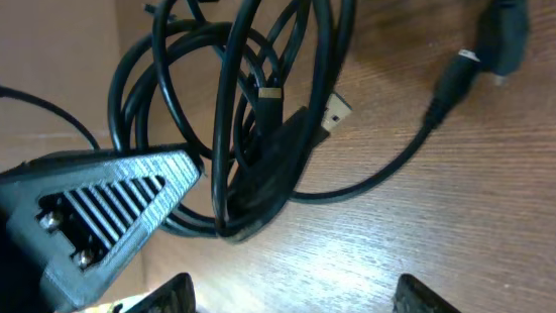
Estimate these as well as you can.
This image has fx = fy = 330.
aim check on the plug at x=504, y=21, tolerance 5 centimetres
Answer:
no
Would the gripper still be short of the plug at x=504, y=21 after advancing 5 centimetres in the direction it points?
Answer:
yes
